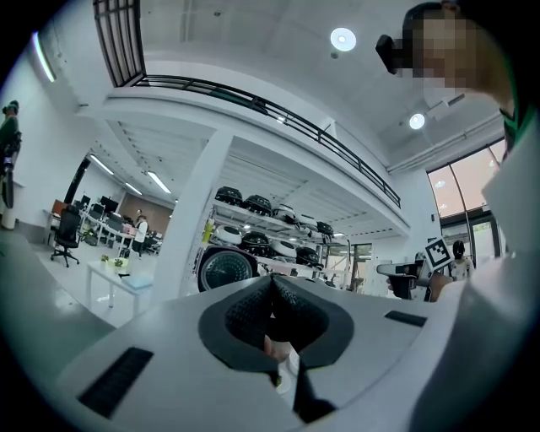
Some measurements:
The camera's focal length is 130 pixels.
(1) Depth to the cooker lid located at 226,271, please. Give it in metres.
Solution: About 0.548 metres.
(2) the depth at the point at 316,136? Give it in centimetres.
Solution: 222.8 centimetres, roughly.
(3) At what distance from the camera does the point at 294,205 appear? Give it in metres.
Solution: The depth is 3.430 metres.
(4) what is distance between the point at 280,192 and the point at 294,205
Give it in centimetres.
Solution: Approximately 67.4 centimetres.
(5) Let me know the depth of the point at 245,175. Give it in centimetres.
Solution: Its depth is about 256.8 centimetres.
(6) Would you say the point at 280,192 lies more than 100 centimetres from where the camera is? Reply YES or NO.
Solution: YES
